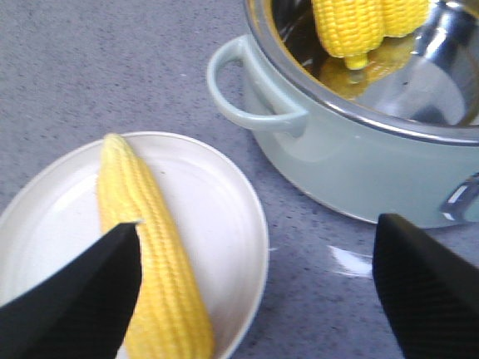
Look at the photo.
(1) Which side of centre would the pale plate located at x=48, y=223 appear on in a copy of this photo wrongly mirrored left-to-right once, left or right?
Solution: right
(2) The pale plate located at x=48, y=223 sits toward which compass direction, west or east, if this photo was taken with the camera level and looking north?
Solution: west
